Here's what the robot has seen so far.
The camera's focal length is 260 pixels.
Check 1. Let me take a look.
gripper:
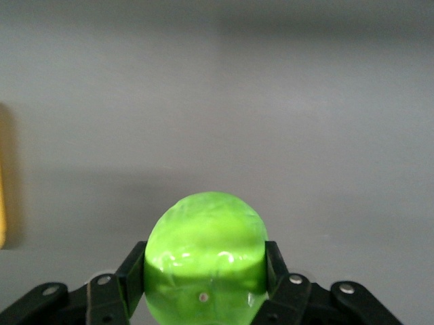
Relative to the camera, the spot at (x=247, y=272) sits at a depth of 13.2 cm.
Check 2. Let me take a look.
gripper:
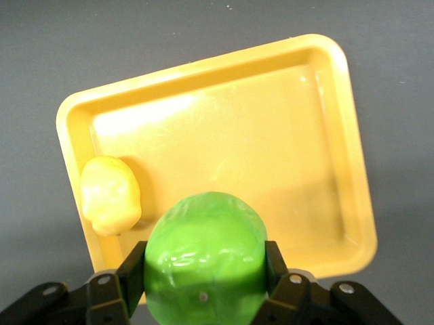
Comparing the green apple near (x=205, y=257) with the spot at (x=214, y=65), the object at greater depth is the spot at (x=214, y=65).
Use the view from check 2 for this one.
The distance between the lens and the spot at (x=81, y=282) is 35.1 cm.
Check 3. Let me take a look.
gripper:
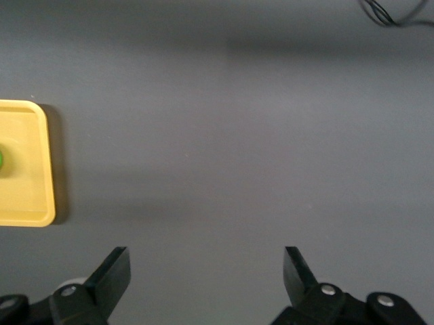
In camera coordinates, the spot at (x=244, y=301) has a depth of 63.0 cm.
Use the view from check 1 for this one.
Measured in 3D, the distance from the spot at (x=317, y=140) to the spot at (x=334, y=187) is 8.3 cm.
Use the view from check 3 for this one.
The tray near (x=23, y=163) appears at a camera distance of 56.0 cm.
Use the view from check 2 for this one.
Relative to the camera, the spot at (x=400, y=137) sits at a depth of 29.8 cm.
